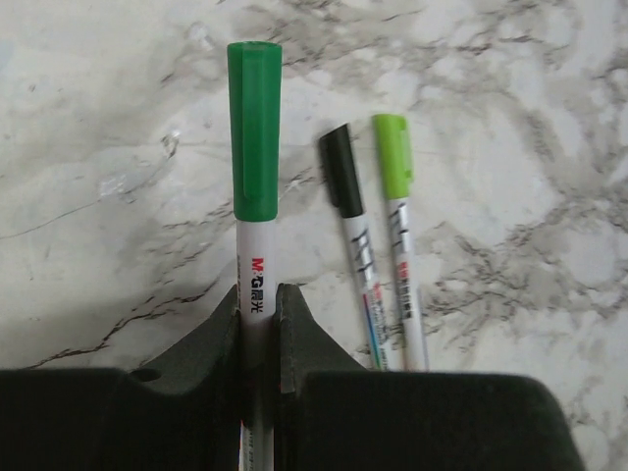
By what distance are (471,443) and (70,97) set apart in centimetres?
15.6

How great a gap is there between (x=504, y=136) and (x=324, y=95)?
0.451ft

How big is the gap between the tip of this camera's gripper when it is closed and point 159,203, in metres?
0.053

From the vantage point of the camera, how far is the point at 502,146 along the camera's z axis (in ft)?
0.894

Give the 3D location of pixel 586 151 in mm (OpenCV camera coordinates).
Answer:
(202, -62, 330)

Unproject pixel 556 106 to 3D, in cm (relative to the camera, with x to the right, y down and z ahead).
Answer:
(16.7, -8.9, 30.6)

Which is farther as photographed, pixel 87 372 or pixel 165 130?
pixel 165 130

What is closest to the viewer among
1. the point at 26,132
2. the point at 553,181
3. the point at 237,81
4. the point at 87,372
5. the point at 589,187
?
the point at 87,372

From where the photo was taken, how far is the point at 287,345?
0.289ft

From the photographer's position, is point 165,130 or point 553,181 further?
point 553,181

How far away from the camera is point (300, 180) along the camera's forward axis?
0.628ft

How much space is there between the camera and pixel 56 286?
13.8cm

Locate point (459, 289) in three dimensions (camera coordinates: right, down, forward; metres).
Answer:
(0.085, 0.032, 0.254)

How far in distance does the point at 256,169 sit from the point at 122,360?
9.9 centimetres

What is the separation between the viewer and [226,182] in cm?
17.2

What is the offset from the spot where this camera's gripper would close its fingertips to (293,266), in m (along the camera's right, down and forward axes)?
(0.008, -0.006, 0.043)

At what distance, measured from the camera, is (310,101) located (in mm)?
193

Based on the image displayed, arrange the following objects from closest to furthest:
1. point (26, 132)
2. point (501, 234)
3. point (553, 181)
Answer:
point (26, 132) < point (501, 234) < point (553, 181)

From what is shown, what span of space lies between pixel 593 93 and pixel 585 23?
0.166ft

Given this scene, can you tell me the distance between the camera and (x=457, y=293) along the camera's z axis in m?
0.253

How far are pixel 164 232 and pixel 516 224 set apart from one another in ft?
0.738

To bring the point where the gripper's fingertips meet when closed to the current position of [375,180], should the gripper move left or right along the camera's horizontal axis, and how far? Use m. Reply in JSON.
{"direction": "right", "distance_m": 0.048}

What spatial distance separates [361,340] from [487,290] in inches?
3.98

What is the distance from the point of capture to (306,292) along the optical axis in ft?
0.641

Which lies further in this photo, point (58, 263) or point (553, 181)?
point (553, 181)

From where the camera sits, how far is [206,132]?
167mm

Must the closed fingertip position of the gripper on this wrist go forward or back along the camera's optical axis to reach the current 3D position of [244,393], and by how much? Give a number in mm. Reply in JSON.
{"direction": "back", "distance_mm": 53}
